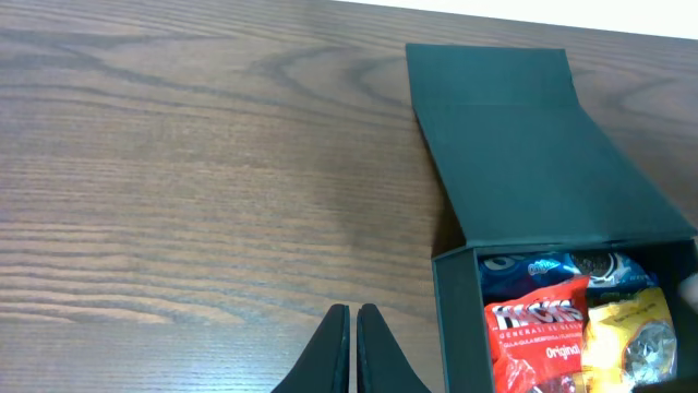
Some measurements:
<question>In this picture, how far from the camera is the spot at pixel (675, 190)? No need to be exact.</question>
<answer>Looks like 39 centimetres.</answer>
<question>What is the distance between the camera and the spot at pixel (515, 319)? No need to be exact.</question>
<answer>Approximately 28 centimetres.</answer>
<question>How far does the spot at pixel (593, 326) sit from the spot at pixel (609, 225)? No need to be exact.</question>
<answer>I'd say 8 centimetres.</answer>
